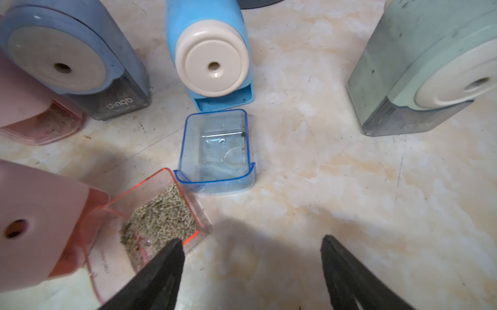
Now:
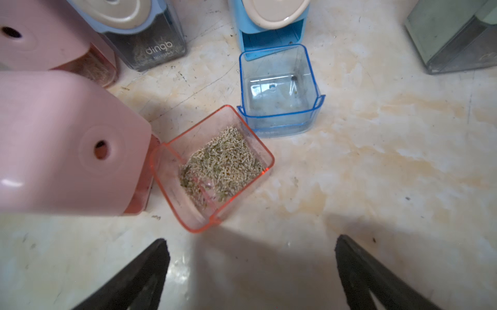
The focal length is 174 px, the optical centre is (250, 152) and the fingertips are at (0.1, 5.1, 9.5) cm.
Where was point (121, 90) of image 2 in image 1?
[83, 138]
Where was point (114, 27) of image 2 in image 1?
[72, 90]
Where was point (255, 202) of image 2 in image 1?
[191, 262]
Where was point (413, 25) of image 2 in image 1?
[351, 90]
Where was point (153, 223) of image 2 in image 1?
[88, 281]
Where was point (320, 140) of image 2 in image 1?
[260, 198]
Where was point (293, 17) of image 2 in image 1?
[234, 87]
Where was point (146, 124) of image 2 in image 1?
[84, 187]
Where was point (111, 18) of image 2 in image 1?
[69, 84]
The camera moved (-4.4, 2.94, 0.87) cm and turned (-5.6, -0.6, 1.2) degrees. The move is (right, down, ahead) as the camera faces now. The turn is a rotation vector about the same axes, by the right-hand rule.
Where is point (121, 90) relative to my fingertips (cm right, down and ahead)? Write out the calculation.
Same point in image 1: (83, 138)
Lens distortion: small
Corrected for the turn = (83, 138) rotated by (5.6, 0.6, -1.2) degrees = (84, 124)
Shift in x = 84 − 121 = -37 px
Pixels from centre = 84 − 250 = -166 px
Depth = (focal length × move right − pixels from centre × move ahead) ÷ shift = (174 × (-4.4) − (-166) × 0.87) ÷ (-37) = (-765.6 − (-144.42)) ÷ (-37) = -621.18 ÷ (-37) = 16.8 cm
Right of the camera ≈ -12.5 cm
Down from the camera ≈ -5.6 cm
From the fingertips = (right, down, depth) − fingertips = (-12.5, -5.6, 16.8) − (0.1, 5.1, 9.5) = (-12.6, -10.7, 7.3) cm
Between the fingers? no
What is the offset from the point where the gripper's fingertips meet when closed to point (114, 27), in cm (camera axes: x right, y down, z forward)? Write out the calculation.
Same point in image 1: (72, 90)
Lens distortion: small
Corrected for the turn = (72, 90) rotated by (5.6, 0.6, -1.2) degrees = (67, 75)
Shift in y = 75 − 27 = 48 px
Pixels from centre = 75 − 152 = -77 px
Depth = (focal length × move down − pixels from centre × move ahead) ÷ shift = (174 × 2.94 − (-77) × 0.87) ÷ 48 = (511.56 − (-66.99)) ÷ 48 = 578.55 ÷ 48 = 12.1 cm
Right of the camera ≈ -9.5 cm
Down from the camera ≈ -8.2 cm
From the fingertips = (right, down, depth) − fingertips = (-9.5, -8.2, 12.1) − (0.1, 5.1, 9.5) = (-9.6, -13.3, 2.6) cm
Between the fingers? no
